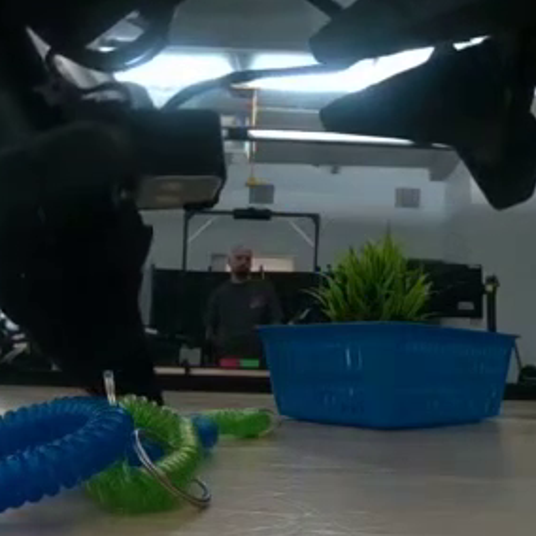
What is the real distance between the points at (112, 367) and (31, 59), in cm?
13.3
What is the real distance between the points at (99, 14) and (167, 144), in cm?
5.5
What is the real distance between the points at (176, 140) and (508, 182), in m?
0.154
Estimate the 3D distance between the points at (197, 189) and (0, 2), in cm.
10.8
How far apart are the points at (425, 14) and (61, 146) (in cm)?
12.7
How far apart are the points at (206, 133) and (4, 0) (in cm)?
9.0
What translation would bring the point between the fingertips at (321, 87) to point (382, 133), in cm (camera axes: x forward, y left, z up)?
1.6, -2.6, -1.4
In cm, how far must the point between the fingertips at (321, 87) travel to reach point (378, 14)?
3.6
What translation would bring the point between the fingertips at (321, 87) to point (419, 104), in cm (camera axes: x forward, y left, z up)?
1.6, -4.2, -0.2
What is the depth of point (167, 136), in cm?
26.0
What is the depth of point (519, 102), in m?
0.270
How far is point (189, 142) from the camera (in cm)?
26.3
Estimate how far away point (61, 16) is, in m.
0.236
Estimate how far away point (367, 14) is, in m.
0.221
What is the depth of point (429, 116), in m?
0.256
